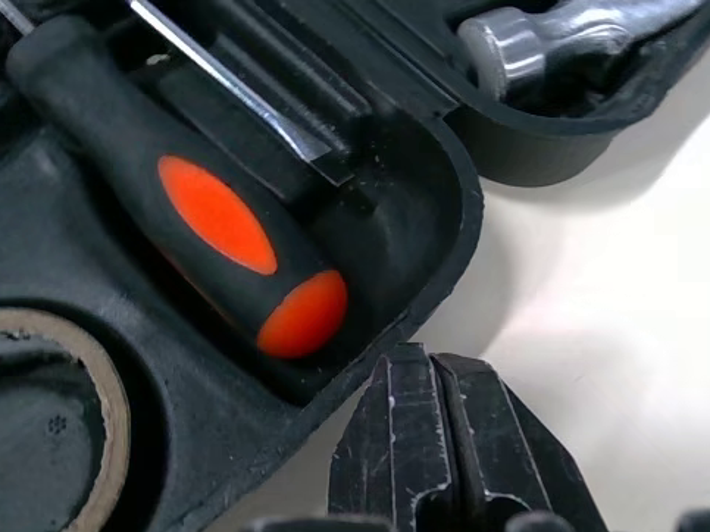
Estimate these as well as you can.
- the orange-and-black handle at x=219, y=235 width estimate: 2.4 cm.
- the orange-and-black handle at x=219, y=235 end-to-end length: 9.6 cm.
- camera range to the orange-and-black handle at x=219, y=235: 11.7 cm.
